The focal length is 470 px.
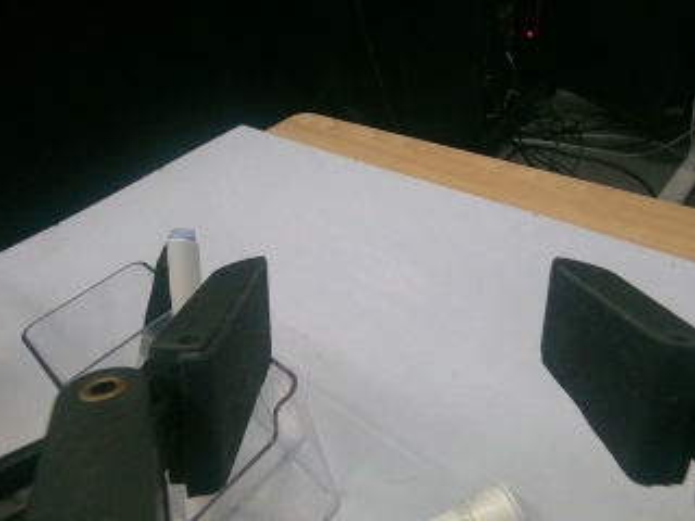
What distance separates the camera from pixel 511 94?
6.011 ft

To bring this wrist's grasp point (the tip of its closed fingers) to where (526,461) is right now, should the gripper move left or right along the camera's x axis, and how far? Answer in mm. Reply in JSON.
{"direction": "right", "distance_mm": 81}

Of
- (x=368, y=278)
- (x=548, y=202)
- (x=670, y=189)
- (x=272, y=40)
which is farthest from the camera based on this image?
(x=670, y=189)

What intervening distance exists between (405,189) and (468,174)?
0.268 ft

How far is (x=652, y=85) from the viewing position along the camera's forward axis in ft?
4.895

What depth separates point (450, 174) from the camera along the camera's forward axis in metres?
0.490

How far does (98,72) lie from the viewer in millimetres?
792

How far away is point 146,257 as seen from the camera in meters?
0.421

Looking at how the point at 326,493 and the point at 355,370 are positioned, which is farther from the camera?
the point at 355,370

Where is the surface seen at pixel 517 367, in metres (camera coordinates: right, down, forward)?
(0.102, 0.065, 0.280)

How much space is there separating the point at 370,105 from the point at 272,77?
1.440 ft

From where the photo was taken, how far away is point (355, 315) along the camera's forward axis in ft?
1.091

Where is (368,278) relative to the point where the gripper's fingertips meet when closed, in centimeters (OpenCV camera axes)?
(0.5, 0.6, 24.8)

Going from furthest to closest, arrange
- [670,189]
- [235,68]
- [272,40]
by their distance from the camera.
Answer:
1. [670,189]
2. [272,40]
3. [235,68]

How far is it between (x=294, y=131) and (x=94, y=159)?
1.337 ft

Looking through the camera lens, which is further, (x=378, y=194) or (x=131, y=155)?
(x=131, y=155)

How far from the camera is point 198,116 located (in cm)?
97.3

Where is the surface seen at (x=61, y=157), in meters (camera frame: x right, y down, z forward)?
(-0.464, -0.168, 0.769)

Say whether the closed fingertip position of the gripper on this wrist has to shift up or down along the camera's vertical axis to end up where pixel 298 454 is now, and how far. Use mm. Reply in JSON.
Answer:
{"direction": "down", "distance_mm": 68}

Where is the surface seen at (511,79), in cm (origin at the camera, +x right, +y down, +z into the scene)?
(63.1, -69.7, 179.6)

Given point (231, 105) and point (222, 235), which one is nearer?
point (222, 235)

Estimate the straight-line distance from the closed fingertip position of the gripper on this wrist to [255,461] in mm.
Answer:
94

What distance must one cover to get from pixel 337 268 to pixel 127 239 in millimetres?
215

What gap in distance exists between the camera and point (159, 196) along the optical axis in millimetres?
503

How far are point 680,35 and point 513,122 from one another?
626mm

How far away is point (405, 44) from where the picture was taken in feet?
4.793

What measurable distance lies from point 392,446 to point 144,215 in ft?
1.149
